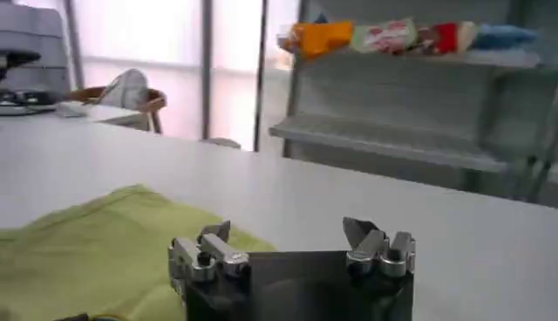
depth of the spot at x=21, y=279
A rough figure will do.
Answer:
I'd say 0.27m.
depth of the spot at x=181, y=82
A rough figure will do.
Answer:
I'd say 2.05m.
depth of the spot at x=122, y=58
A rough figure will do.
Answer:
I'd say 2.16m.
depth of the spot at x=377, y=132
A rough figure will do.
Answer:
I'd say 1.31m.
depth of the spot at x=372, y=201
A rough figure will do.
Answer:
I'd say 0.50m.
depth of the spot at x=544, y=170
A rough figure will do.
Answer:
I'd say 0.89m.
